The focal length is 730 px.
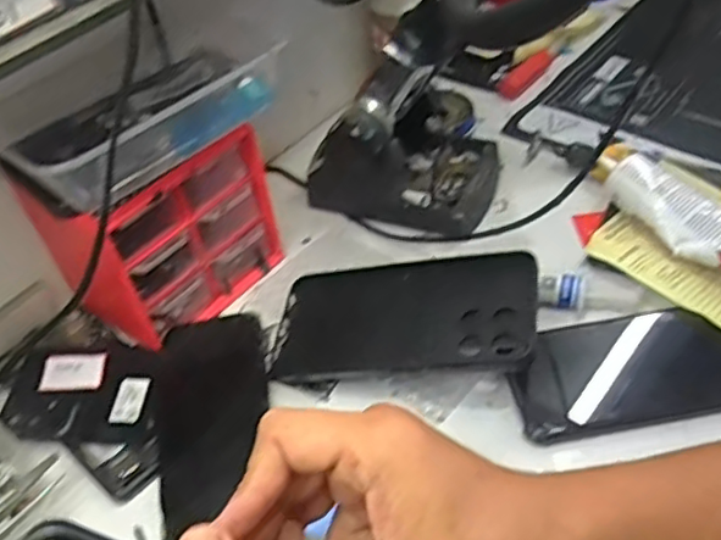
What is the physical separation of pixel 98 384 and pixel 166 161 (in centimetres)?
15.7

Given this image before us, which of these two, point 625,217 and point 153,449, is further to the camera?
point 625,217

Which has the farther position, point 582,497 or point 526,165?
point 526,165

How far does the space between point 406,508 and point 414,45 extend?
0.326m

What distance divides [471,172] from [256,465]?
36.8cm

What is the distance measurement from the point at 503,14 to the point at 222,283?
280mm

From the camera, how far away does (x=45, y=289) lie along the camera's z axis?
1.635 feet

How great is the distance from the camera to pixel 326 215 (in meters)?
0.580

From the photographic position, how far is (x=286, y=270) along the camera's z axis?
545 millimetres

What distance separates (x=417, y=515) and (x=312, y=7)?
52.4cm

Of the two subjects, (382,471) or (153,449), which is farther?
(153,449)

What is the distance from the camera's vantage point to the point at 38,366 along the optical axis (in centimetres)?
48.4

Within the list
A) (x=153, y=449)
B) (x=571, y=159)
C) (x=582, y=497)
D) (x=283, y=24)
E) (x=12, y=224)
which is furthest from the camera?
(x=283, y=24)

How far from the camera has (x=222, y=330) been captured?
19.26 inches

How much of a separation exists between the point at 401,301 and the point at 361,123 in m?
0.129

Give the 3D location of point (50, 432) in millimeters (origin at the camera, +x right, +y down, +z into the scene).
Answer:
(-191, 100, 446)

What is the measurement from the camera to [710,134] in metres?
0.612

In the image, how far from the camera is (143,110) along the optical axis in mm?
458

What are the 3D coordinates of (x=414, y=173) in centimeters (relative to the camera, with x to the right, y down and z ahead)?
(4.4, -7.8, 59.9)

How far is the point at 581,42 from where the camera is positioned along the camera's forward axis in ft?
2.460

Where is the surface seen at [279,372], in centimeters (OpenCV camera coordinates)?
(-5.2, 6.7, 47.2)

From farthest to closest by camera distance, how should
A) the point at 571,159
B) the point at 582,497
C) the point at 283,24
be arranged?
the point at 283,24 → the point at 571,159 → the point at 582,497

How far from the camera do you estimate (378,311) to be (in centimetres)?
47.1
